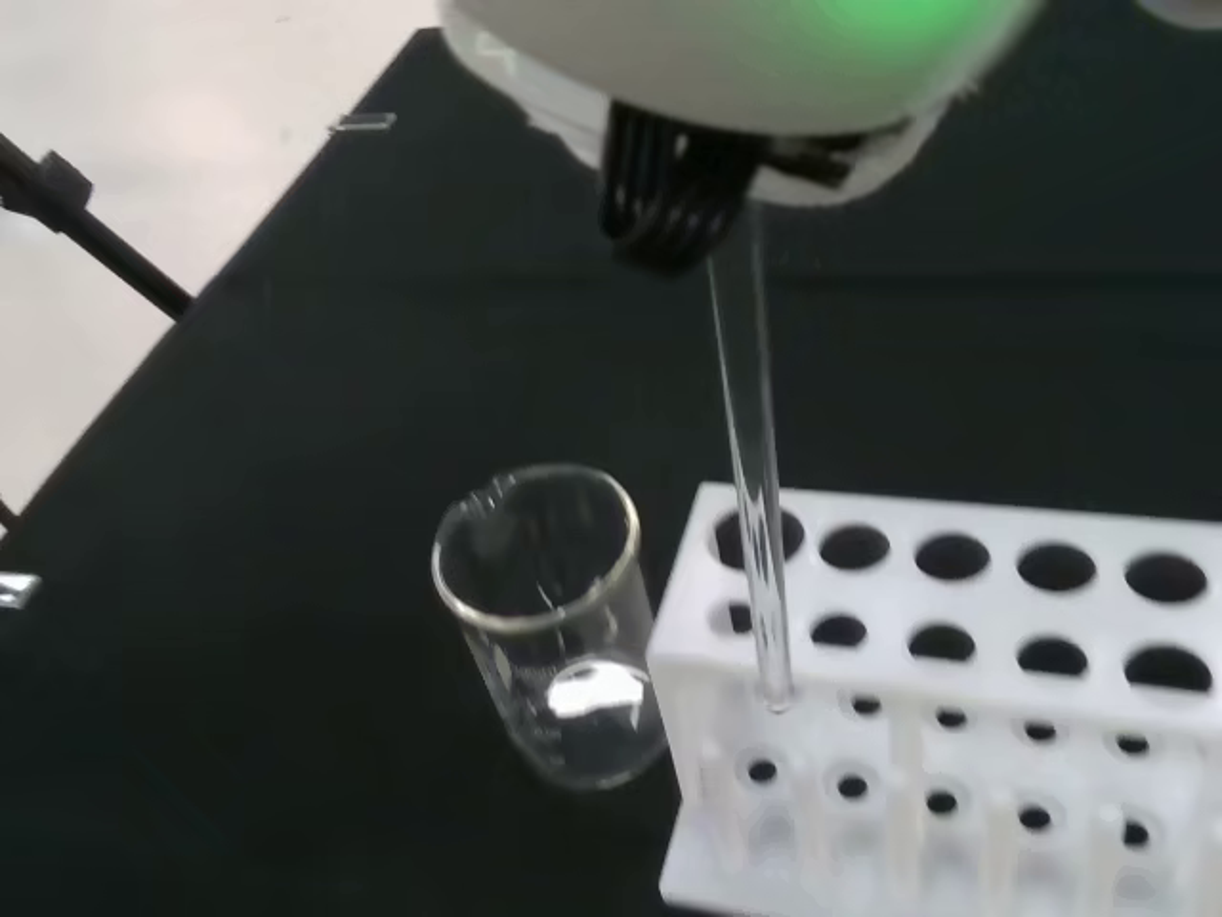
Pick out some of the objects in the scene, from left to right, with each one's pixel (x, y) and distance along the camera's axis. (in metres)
black metal tripod: [50, 191]; 0.672 m
clear glass beaker: [537, 568]; 0.407 m
white test tube rack: [993, 711]; 0.313 m

